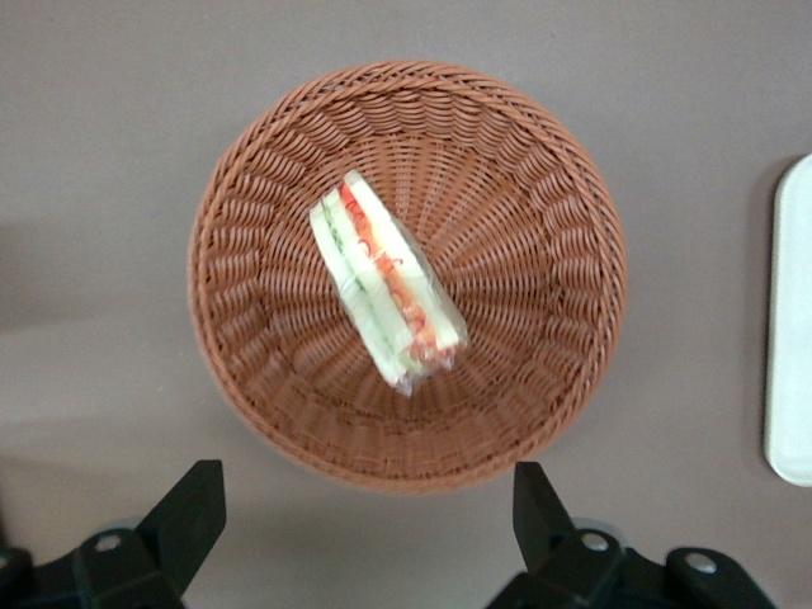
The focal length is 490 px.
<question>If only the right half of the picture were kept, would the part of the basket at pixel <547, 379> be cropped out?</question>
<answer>no</answer>
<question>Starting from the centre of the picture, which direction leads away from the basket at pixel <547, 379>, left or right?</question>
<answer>left</answer>
